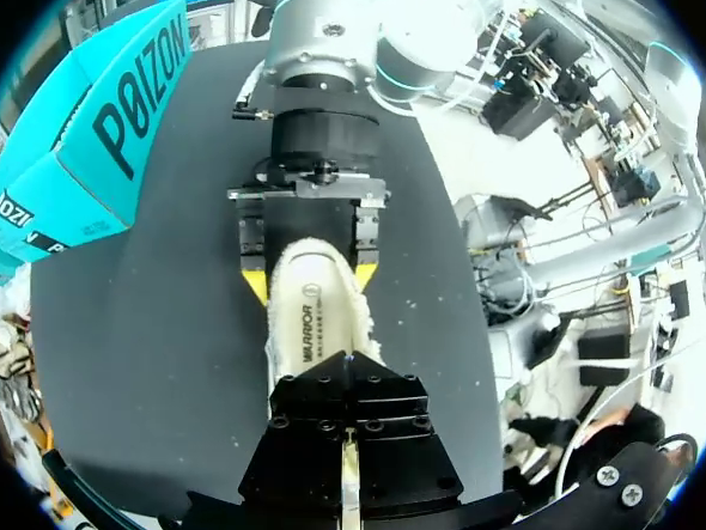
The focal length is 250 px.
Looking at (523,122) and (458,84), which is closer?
(458,84)

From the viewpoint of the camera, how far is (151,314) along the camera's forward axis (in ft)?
0.63

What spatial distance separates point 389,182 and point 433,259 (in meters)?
0.11

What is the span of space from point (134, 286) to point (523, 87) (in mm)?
2287

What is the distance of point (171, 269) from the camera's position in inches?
8.31

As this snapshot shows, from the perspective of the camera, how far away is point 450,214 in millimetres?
332

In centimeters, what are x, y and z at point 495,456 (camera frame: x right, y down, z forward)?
(22.4, 29.7, 26.0)

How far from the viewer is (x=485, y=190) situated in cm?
147.2

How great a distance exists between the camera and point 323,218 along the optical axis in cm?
27.4

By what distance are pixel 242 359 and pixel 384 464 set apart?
200 millimetres

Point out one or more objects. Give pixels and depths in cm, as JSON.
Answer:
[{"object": "shoe", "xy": [317, 317], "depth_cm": 20.3}]

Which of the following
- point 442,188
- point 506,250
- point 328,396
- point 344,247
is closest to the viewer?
point 328,396

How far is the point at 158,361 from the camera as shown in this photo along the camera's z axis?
0.602ft

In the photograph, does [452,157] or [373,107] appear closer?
[373,107]

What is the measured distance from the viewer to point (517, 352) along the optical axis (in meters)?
0.79

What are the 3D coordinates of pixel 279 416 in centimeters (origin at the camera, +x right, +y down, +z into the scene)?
(-2.4, 4.9, 6.9)

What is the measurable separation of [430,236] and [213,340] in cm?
27.5

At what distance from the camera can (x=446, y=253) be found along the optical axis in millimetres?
312
